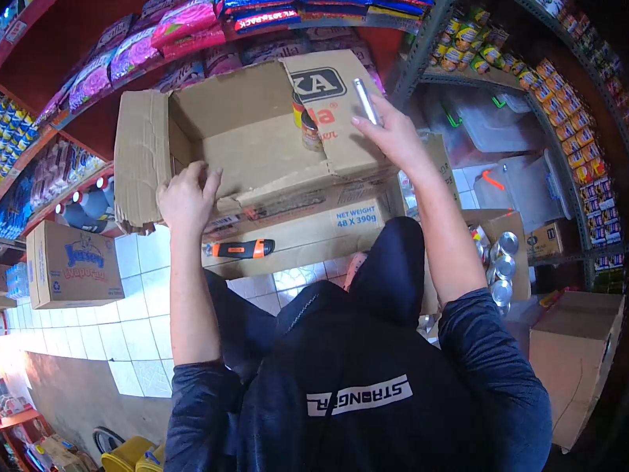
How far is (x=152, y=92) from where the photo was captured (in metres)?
0.346

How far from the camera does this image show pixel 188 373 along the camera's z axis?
247mm

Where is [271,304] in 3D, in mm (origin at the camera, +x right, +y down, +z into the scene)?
(-155, 247, 841)

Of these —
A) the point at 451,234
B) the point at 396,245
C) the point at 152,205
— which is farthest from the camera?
the point at 396,245

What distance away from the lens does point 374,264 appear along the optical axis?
590 millimetres

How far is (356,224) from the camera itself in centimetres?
55.8

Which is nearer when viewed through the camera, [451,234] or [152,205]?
[451,234]

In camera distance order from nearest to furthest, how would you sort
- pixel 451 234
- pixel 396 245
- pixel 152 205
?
pixel 451 234 < pixel 152 205 < pixel 396 245

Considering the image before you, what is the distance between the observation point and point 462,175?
1024 mm

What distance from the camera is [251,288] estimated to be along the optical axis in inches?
34.86

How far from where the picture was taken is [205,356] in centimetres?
28.4

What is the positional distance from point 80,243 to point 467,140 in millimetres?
1735

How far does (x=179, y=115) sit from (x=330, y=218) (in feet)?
1.446

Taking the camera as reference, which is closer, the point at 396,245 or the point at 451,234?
the point at 451,234

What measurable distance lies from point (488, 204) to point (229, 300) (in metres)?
1.075

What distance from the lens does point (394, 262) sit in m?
0.532

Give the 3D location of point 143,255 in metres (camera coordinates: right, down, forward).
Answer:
(-0.771, 0.089, 0.889)

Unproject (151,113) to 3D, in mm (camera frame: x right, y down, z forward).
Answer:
(-309, -239, 341)

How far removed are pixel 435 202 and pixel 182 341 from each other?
38.9 centimetres

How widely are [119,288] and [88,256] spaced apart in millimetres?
219

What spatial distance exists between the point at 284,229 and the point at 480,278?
1.391 feet

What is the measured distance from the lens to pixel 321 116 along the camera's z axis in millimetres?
391
